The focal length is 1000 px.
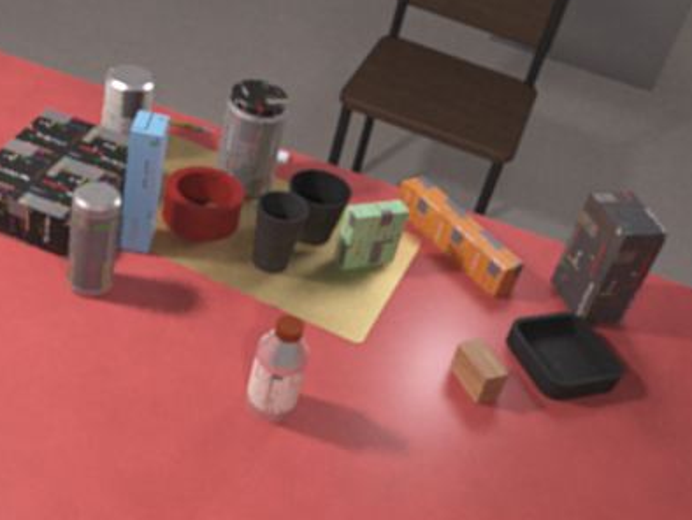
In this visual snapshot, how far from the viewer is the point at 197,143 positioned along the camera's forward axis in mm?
1481

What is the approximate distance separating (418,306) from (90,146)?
0.48 m

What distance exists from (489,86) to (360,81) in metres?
0.35

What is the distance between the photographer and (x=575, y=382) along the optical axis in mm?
1214

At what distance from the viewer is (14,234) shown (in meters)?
1.22

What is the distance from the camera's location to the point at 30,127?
1.31 m

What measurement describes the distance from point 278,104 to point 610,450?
604 mm

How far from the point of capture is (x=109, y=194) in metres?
1.12

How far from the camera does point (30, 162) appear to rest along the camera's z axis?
4.103 ft

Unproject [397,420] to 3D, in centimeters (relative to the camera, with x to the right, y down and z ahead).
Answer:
(5.9, 18.2, 113.5)

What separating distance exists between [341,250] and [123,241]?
281mm

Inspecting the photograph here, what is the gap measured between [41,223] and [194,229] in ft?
0.64

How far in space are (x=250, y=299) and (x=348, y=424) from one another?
219 mm

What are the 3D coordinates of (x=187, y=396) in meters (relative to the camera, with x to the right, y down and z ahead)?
(-0.174, 0.149, 1.092)

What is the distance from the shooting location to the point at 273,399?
3.502ft

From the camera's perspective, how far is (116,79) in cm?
133.1

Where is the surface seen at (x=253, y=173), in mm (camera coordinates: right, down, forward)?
(-126, -119, 1368)

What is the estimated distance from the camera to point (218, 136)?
1.51 meters
